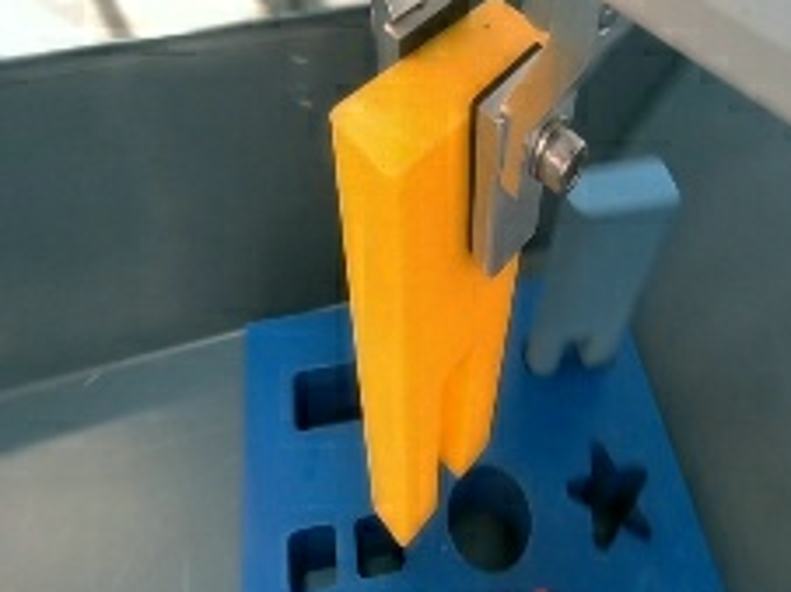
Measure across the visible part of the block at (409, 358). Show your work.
Physical span ≈ 15.3 cm
Edges: (394, 533), (439, 38)
Span in pixels = √((439 - 394)² + (533 - 38)²) = 497 px
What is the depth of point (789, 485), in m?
0.288
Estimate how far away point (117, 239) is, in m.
0.323
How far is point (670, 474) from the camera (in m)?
0.291
